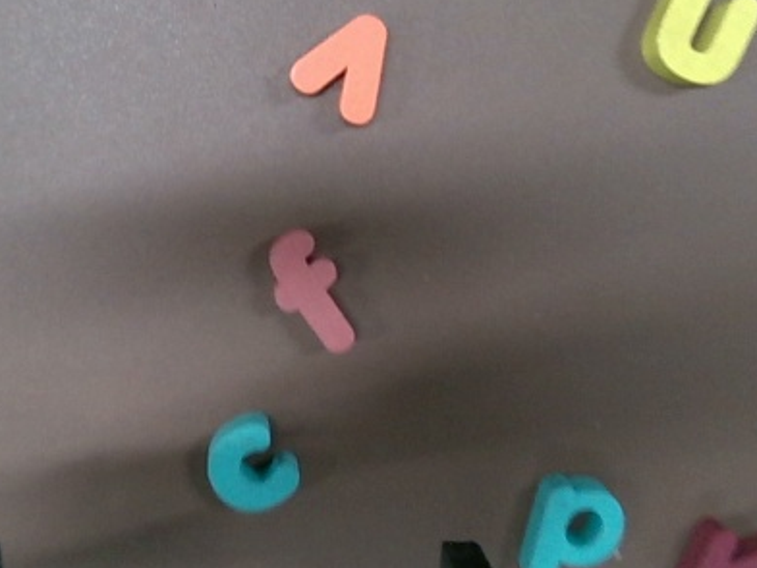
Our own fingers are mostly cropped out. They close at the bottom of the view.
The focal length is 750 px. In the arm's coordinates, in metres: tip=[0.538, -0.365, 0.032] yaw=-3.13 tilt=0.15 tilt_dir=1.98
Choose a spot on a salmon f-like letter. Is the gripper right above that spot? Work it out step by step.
Salmon f-like letter: pixel (315, 290)
Where the gripper would land: (223, 482)
Gap right in the picture ~ 0.025 m
Gap up in the picture ~ 0.051 m
Picture right, in the arm's axes = (cos(yaw), sin(yaw)) = (cos(-3.13), sin(-3.13)) = (-1.000, -0.012)
Picture up, in the arm's axes = (-sin(yaw), cos(yaw)) = (0.012, -1.000)
Move = gap right * picture right + gap up * picture up = 0.025 * (-1.000, -0.012) + 0.051 * (0.012, -1.000) = (-0.024, -0.051) m
New position = tip + move = (0.538, -0.365) + (-0.024, -0.051) = (0.514, -0.416) m
Length of the move = sqrt((-0.024)**2 + (-0.051)**2) = 0.056 m
Lined up (within 0.02 m)? 0.056 >= 0.02, so no
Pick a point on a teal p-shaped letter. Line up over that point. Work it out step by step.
Teal p-shaped letter: pixel (570, 526)
Where the gripper would land: (223, 482)
Gap right in the picture ~ 0.098 m
Gap up in the picture ~ -0.022 m
Picture right, in the arm's axes = (cos(yaw), sin(yaw)) = (cos(-3.13), sin(-3.13)) = (-1.000, -0.012)
Picture up, in the arm's axes = (-sin(yaw), cos(yaw)) = (0.012, -1.000)
Move = gap right * picture right + gap up * picture up = 0.098 * (-1.000, -0.012) + (-0.022) * (0.012, -1.000) = (-0.098, 0.021) m
New position = tip + move = (0.538, -0.365) + (-0.098, 0.021) = (0.440, -0.344) m
Length of the move = sqrt((-0.098)**2 + 0.021**2) = 0.100 m
Already lined up (within 0.02 m)? 0.100 >= 0.02, so no
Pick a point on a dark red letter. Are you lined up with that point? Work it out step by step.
Dark red letter: pixel (730, 563)
Where the gripper would land: (223, 482)
Gap right in the picture ~ 0.145 m
Gap up in the picture ~ -0.035 m
Picture right, in the arm's axes = (cos(yaw), sin(yaw)) = (cos(-3.13), sin(-3.13)) = (-1.000, -0.012)
Picture up, in the arm's axes = (-sin(yaw), cos(yaw)) = (0.012, -1.000)
Move = gap right * picture right + gap up * picture up = 0.145 * (-1.000, -0.012) + (-0.035) * (0.012, -1.000) = (-0.145, 0.033) m
New position = tip + move = (0.538, -0.365) + (-0.145, 0.033) = (0.393, -0.332) m
Length of the move = sqrt((-0.145)**2 + 0.033**2) = 0.149 m
Lined up (within 0.02 m)? 0.149 >= 0.02, so no
